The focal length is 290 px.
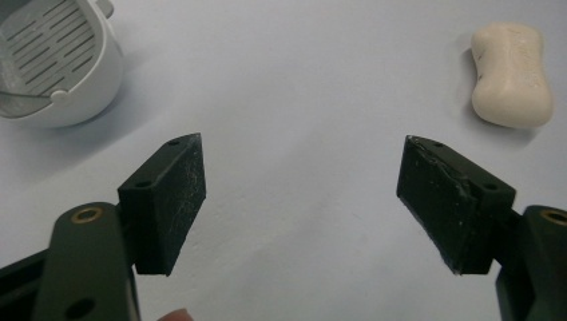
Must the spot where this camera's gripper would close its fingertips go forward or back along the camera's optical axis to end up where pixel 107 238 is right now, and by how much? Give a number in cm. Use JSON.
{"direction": "back", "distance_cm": 4.4}

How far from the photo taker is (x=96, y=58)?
0.583 feet

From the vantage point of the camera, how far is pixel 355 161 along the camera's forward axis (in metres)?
0.20

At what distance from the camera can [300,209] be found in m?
0.19

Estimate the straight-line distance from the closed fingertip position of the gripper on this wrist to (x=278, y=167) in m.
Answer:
0.10

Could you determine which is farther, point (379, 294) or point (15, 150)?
point (15, 150)

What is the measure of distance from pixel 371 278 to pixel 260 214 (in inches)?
3.05

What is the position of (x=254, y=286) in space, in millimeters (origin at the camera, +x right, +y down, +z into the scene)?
(-17, 73, 168)

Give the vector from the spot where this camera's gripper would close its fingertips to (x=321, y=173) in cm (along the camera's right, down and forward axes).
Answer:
(2.1, 1.3, 9.3)

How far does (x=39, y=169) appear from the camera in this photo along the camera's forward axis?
0.20 metres

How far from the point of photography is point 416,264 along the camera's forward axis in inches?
6.93

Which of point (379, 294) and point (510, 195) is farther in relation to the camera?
point (379, 294)

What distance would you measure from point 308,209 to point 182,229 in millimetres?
111

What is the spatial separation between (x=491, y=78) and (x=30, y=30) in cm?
33.9

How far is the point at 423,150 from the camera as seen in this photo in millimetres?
94

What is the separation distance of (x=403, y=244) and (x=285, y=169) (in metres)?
0.09

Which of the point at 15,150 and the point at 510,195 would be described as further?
the point at 15,150

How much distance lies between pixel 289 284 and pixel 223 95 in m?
0.14

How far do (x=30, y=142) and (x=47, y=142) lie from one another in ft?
0.04

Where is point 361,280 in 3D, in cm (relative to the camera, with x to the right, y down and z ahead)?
(4.6, 7.1, 17.1)

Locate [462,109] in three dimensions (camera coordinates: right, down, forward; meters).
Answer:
(0.140, -0.041, 0.227)

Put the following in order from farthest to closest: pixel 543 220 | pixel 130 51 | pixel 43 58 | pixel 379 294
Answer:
1. pixel 130 51
2. pixel 43 58
3. pixel 379 294
4. pixel 543 220

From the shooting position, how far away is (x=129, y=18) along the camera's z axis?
0.26m

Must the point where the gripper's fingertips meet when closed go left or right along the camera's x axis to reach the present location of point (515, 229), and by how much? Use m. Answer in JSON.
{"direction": "right", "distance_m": 0.052}

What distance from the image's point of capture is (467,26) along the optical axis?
264 mm

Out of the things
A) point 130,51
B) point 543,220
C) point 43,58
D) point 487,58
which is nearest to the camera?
point 543,220

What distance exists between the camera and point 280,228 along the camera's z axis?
183mm
